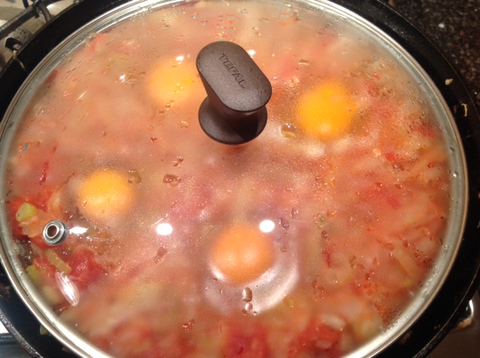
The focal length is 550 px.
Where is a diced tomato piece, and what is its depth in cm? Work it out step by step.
Pixel: (84, 267)
Opposite edges: (78, 248), (89, 284)
Span in the image = √((89 − 78)² + (284 − 248)²) = 38 px
Real span ≈ 2.3 cm
Depth = focal length × real span ÷ span in the image = 550 × 2.3 ÷ 38 = 33.3 cm
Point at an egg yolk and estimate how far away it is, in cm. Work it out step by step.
Pixel: (242, 254)
Opposite edges: (211, 258), (273, 249)
Span in the image = √((273 − 211)² + (258 − 249)²) = 63 px
Real span ≈ 3.9 cm
Depth = focal length × real span ÷ span in the image = 550 × 3.9 ÷ 63 = 34.0 cm
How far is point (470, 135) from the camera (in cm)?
36.9
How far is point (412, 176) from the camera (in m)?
0.357
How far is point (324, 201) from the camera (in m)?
0.348
